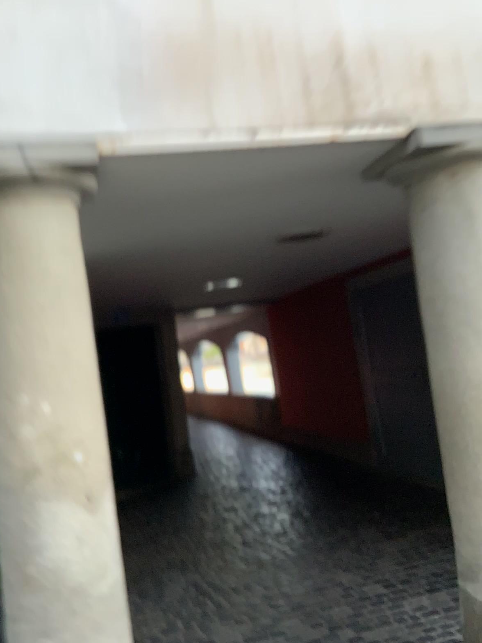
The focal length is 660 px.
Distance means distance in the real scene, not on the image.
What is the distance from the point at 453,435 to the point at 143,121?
5.51ft

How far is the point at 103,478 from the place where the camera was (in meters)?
2.17

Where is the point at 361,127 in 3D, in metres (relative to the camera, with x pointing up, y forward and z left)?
(0.72, 2.46, -0.45)

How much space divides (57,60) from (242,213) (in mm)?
1729

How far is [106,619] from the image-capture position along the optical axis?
2096 millimetres

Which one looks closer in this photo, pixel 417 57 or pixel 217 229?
pixel 417 57

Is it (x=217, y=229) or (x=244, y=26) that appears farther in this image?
(x=217, y=229)

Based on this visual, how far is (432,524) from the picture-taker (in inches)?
186

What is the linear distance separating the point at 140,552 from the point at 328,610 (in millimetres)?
1715

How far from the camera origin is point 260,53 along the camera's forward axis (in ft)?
7.78

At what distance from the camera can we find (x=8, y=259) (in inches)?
82.7

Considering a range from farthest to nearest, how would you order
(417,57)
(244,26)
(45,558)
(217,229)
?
1. (217,229)
2. (417,57)
3. (244,26)
4. (45,558)

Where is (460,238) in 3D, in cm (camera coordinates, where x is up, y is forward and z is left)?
(32, 259, -85)

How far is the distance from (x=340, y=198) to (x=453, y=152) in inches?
44.6

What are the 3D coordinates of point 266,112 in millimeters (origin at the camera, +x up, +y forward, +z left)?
(753, 2368, -92)

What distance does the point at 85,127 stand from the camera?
2.15 metres

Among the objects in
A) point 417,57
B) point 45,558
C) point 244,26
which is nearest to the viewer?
point 45,558

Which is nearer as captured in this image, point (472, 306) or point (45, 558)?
point (45, 558)

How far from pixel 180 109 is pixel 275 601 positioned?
2679mm

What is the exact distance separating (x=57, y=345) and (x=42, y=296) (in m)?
0.17

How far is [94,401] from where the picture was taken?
7.28 ft

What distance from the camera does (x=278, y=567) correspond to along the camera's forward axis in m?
4.16

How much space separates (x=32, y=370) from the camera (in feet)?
6.84
